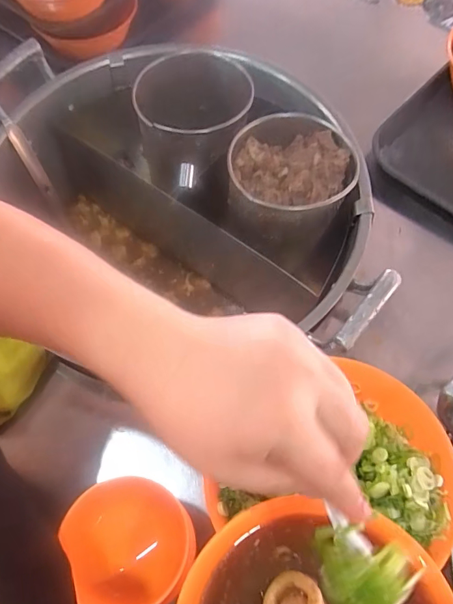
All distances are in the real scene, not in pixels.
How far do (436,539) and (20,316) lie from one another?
0.365m

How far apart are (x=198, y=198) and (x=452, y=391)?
1.222ft

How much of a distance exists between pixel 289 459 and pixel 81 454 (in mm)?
324

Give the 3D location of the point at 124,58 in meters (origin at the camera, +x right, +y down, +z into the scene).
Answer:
(-0.146, -0.319, 0.656)

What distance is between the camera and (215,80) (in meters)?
0.646

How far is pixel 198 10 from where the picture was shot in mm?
780

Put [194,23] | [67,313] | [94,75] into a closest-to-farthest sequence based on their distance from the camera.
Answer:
[67,313], [94,75], [194,23]

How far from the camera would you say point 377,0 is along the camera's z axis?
0.812 metres

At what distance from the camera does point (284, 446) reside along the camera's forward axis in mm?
169

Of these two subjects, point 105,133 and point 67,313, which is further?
point 105,133

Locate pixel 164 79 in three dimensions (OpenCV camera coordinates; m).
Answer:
(-0.089, -0.285, 0.640)

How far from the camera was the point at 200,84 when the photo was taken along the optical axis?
64.8cm

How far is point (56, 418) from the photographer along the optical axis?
44.2cm

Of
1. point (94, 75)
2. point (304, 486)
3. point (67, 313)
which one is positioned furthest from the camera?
point (94, 75)

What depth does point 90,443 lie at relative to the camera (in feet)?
1.416

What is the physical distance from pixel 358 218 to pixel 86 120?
43.1cm

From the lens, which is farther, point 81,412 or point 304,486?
point 81,412

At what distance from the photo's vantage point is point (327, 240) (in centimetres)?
57.7

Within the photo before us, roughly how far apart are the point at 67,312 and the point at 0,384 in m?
0.278

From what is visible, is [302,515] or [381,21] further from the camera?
[381,21]

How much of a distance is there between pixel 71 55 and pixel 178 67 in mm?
177

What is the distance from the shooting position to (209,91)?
0.657 metres

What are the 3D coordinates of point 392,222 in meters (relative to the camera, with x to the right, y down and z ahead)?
(0.207, -0.088, 0.580)
